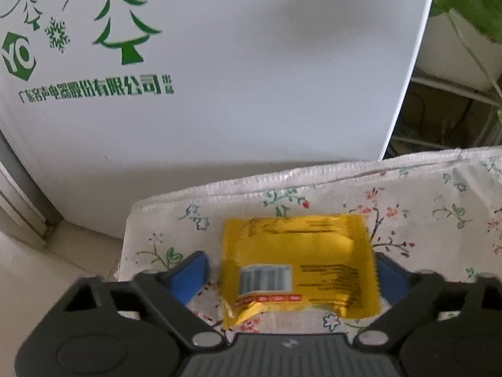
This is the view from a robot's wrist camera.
1. What distance is the floral-printed tablecloth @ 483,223 from the camera at, in centimetres? Number only.
17.4
2. If you measured the barcode with a tape, what would you get along its longest side, in centimetres? Number only.
2.6
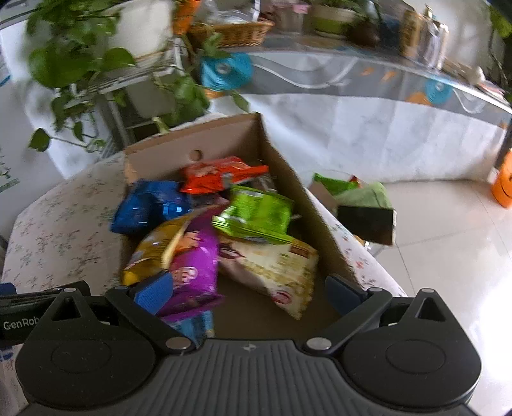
3. What distance is the blue packet @ 147,205 from the camera at, in centimetres? Number only.
22.0
